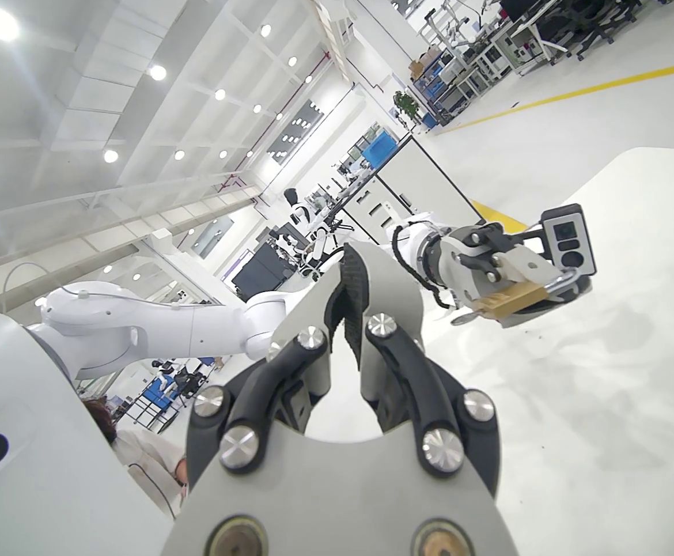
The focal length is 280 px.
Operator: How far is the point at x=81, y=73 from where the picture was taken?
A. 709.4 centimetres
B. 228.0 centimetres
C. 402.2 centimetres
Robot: B. 228.0 centimetres
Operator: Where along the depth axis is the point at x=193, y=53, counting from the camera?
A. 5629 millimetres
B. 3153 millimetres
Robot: B. 3153 millimetres
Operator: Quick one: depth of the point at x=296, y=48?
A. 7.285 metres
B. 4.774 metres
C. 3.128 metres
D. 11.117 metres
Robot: B. 4.774 metres
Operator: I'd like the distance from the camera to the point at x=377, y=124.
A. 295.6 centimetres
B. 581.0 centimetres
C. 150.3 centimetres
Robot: B. 581.0 centimetres
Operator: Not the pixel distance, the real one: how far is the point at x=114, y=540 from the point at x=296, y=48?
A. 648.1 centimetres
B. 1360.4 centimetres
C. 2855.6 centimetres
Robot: A. 648.1 centimetres
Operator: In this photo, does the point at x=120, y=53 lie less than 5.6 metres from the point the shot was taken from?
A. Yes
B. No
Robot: A. Yes
